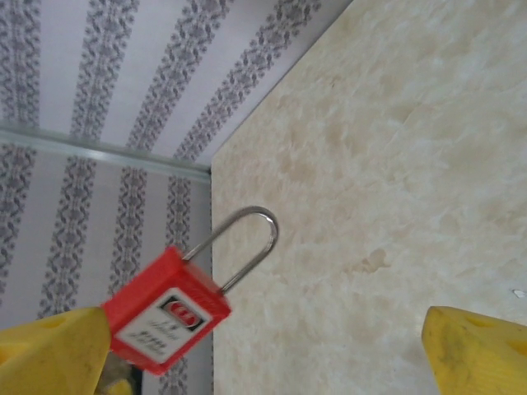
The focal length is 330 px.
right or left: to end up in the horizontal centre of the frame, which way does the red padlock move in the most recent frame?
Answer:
Right
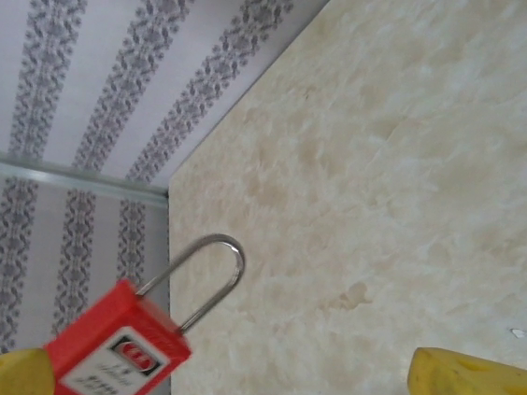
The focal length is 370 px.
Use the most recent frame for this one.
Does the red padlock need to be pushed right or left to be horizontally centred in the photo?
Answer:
Right
